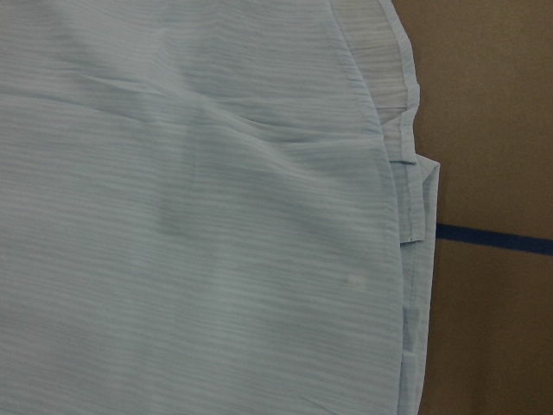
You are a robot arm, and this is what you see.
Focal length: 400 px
| the point at (106,60) camera range | 0.32 meters |
| Euclidean distance the point at (106,60) to the point at (295,277) | 0.23 meters |
| depth at the point at (345,93) | 0.29 meters |
